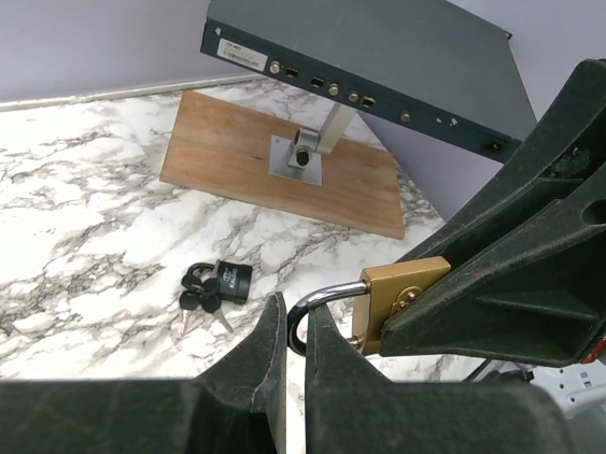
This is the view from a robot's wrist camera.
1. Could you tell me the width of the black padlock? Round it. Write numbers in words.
four centimetres
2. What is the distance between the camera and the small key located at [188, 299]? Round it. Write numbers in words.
fifty-seven centimetres
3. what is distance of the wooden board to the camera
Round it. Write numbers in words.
seventy-two centimetres
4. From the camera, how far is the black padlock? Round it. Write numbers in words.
fifty-nine centimetres
